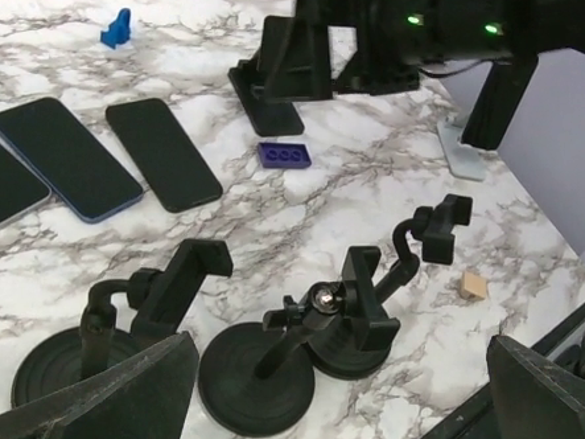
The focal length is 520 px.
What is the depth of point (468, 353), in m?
0.635
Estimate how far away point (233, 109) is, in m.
0.661
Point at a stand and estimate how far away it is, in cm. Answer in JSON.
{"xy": [87, 355], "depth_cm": 35.6}
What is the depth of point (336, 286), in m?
0.372
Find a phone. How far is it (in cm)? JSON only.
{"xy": [44, 131], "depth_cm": 51.8}
